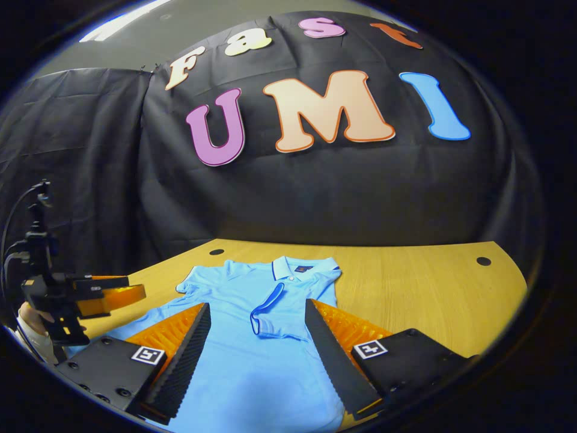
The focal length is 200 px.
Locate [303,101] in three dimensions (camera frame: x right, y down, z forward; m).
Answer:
(0.064, -0.410, 0.505)

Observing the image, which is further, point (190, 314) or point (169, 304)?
point (169, 304)

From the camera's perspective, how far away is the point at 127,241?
66.4cm

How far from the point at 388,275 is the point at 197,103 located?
36.69 inches

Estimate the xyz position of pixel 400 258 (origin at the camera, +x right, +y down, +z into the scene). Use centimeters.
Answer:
(30.1, 12.0, 43.4)

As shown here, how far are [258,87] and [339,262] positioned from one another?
0.688 m

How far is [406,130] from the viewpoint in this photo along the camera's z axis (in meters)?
0.425

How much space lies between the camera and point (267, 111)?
543 millimetres

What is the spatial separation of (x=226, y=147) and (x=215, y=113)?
0.175 metres

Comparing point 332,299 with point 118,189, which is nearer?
point 332,299

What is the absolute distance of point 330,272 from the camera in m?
0.407

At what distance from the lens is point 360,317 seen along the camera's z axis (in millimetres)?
262

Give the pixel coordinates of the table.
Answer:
(431, 300)

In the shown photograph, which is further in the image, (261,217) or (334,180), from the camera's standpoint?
(261,217)

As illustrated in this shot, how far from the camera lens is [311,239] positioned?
620 mm

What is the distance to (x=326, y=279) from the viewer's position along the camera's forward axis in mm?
371

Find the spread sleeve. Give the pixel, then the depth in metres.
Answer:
[198,279], 0.425 metres

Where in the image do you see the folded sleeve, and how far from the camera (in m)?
(268, 313), 0.295 m

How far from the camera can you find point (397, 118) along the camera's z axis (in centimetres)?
42.5

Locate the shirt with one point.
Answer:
(256, 360)

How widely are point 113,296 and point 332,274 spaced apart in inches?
16.95
